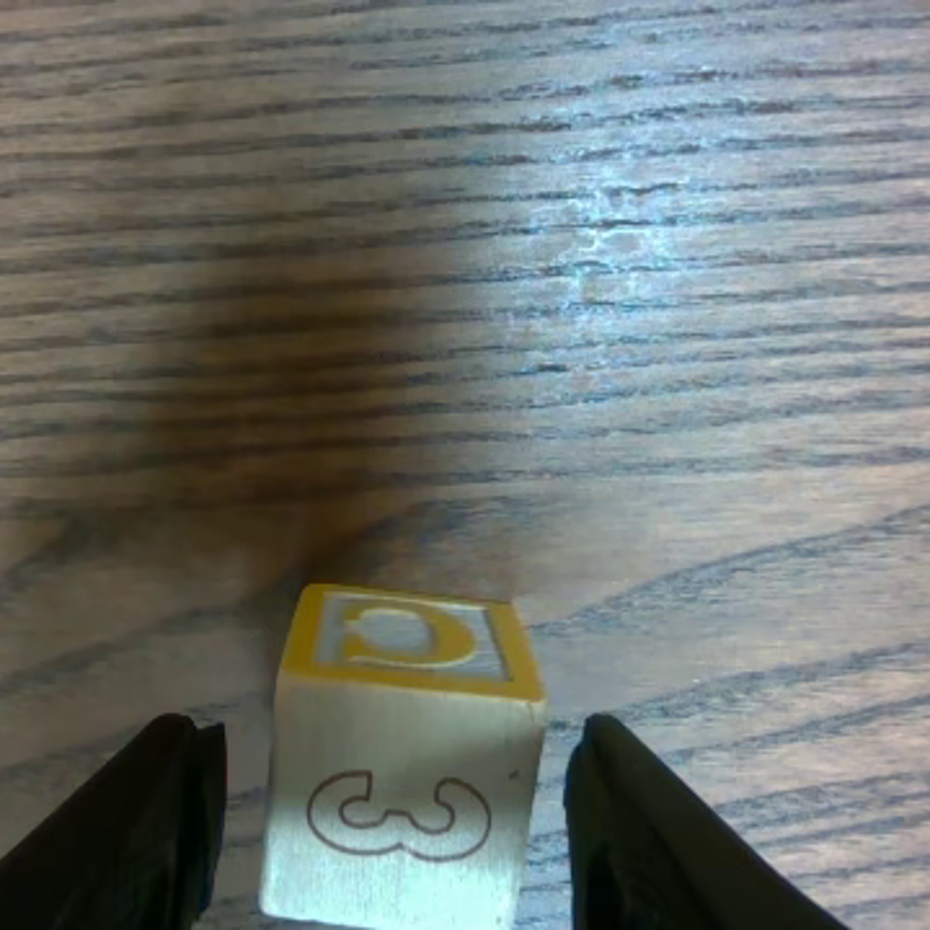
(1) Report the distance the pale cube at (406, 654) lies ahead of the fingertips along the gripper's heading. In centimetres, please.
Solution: Around 0.7 centimetres
